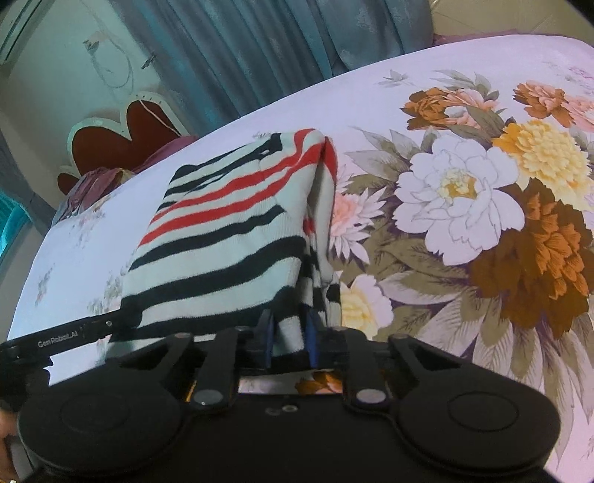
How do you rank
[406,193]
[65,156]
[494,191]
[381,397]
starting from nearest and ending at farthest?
1. [381,397]
2. [494,191]
3. [406,193]
4. [65,156]

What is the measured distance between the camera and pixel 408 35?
942 mm

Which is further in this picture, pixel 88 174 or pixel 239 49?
pixel 88 174

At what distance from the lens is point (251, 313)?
0.146m

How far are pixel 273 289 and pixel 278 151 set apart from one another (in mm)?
179

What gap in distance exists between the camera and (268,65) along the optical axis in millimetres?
1205

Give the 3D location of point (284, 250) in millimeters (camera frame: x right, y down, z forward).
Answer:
(-3, -1, 161)

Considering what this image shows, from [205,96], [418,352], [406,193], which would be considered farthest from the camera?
[205,96]

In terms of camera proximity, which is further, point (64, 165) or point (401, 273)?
point (64, 165)

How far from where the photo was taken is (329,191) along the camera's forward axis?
0.249 m

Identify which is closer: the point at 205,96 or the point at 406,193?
the point at 406,193

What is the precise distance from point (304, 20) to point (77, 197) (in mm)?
1563

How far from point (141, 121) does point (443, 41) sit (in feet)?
5.990

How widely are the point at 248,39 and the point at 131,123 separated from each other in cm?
92.2

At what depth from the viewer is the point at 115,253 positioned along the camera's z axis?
1.352ft

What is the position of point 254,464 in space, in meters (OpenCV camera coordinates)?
(-0.006, 0.037, 0.038)

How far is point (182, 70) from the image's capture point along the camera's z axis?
46.97 inches

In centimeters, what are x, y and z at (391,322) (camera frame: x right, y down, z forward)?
(6.4, 4.4, 16.3)

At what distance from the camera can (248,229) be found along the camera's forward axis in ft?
0.620

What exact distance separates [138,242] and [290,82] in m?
1.269

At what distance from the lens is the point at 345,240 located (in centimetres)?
22.2

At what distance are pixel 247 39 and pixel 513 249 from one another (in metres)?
1.487

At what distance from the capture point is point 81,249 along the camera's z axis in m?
0.512
